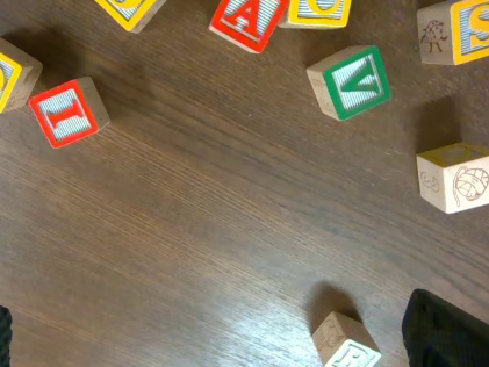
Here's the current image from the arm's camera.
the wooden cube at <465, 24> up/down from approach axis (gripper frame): Up by 0.063 meters
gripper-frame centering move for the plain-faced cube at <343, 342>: Right by 0.101 meters; down by 0.136 meters
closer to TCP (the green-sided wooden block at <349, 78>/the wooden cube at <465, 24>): The green-sided wooden block
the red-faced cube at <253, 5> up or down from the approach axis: Up
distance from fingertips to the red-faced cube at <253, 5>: 0.156 meters
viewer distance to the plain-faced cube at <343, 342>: 0.256 meters
